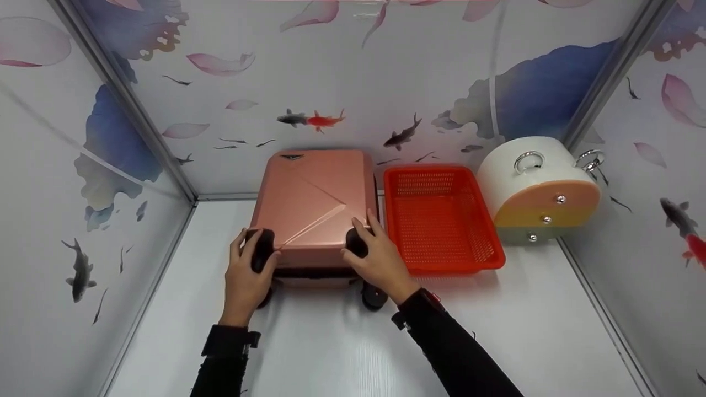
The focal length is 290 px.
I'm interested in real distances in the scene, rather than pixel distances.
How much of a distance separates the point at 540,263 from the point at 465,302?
256 mm

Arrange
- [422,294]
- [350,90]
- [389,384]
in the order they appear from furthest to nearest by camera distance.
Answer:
[350,90], [389,384], [422,294]

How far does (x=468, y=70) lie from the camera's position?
2.381ft

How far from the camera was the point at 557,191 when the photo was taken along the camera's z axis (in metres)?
0.663

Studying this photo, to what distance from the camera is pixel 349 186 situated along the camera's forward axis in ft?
2.398

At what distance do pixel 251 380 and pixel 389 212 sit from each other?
0.508m

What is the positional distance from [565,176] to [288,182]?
0.643 meters

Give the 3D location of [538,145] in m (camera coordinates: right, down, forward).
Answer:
(0.472, -0.129, 0.724)

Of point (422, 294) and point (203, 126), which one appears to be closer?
point (422, 294)

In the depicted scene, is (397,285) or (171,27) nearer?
(397,285)

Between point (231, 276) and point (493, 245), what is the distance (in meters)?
0.601

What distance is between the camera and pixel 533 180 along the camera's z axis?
0.670 metres

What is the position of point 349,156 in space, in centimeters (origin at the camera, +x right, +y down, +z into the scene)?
(0.4, -11.4, 81.3)

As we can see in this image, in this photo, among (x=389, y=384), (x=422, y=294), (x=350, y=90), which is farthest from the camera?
(x=350, y=90)

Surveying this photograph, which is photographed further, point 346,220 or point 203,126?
point 203,126

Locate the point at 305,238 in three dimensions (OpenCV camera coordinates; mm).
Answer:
(-92, 89, 639)

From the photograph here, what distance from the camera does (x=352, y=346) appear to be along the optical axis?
2.191ft

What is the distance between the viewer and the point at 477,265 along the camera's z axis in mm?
687

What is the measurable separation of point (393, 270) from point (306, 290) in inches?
11.65

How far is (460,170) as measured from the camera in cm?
91.3

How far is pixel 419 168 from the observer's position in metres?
0.935

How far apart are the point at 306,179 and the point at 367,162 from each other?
0.181m

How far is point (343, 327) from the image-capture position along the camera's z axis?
0.693m
